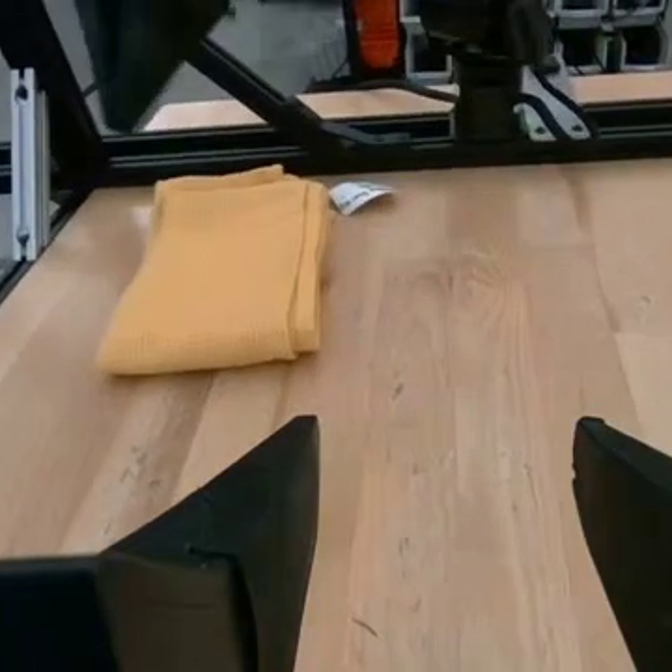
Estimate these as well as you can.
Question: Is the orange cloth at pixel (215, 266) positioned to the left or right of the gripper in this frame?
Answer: left

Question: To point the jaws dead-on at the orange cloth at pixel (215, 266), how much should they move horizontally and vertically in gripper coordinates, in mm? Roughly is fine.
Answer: 129 mm left / 38 mm down

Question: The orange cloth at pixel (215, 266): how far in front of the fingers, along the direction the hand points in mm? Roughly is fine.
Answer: about 292 mm

